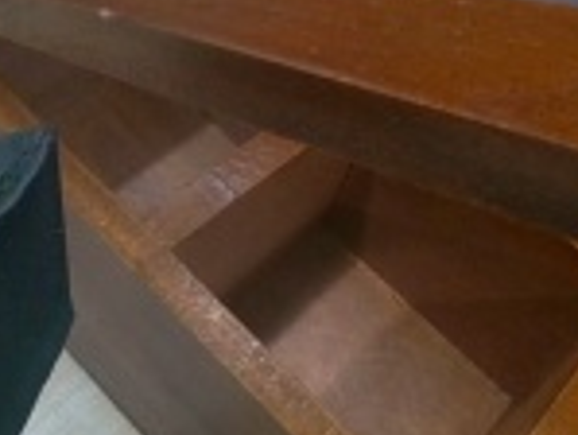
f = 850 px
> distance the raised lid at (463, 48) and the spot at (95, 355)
Approximately 0.108 meters.
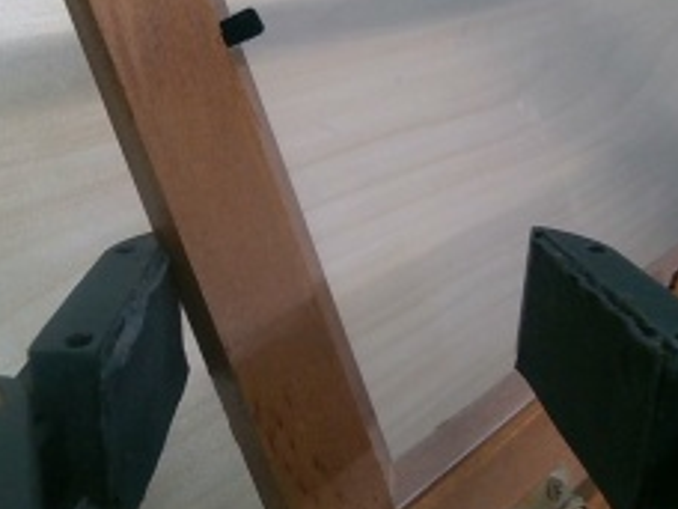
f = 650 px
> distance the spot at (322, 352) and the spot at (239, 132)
Approximately 0.032 meters.
